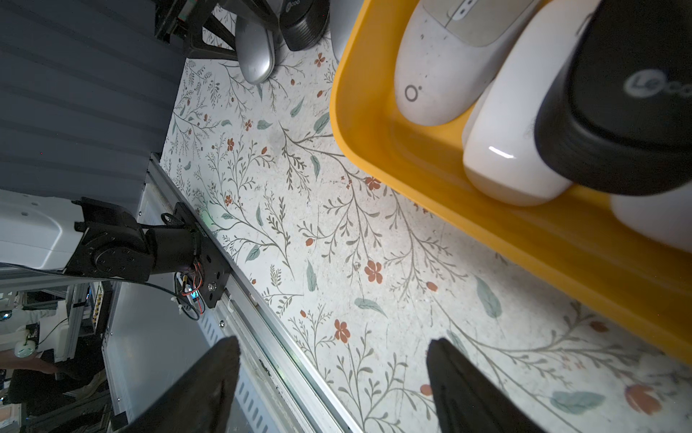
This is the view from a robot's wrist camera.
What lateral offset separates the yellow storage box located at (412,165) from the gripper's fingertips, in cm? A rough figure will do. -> Right by 6 cm
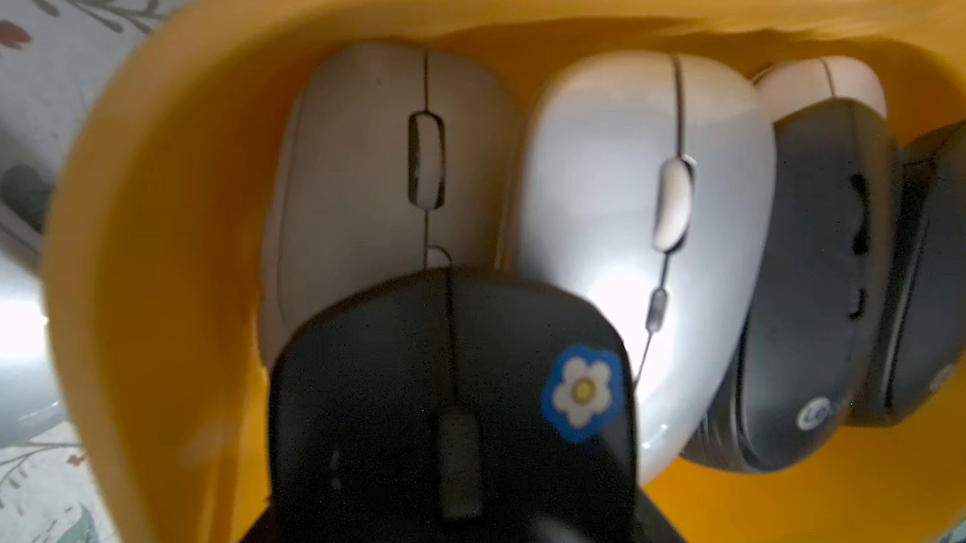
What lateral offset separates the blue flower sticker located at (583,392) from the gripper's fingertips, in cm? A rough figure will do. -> Right by 2 cm
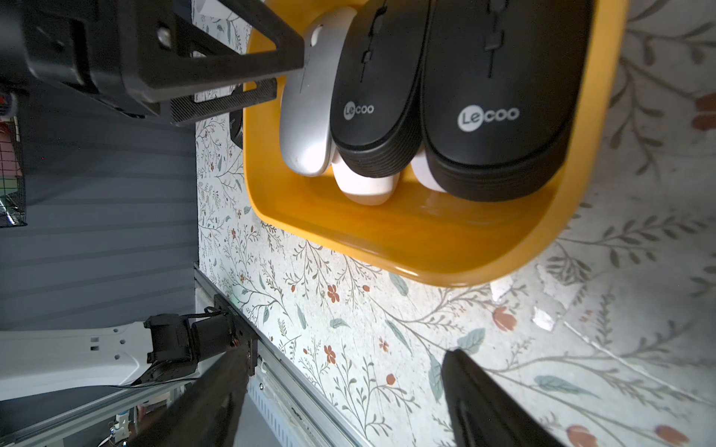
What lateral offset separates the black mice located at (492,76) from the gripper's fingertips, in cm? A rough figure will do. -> Right by 6 cm
